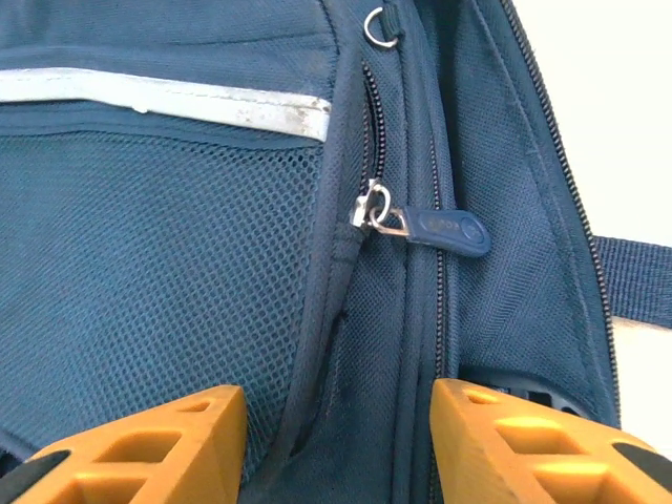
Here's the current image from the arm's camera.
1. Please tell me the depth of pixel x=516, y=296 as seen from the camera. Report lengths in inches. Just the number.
4.4
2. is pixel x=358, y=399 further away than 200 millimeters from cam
No.
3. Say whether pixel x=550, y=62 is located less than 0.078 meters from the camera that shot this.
No.
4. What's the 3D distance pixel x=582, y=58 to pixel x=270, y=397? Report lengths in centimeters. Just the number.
15.0
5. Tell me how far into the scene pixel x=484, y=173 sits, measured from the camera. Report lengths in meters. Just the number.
0.116
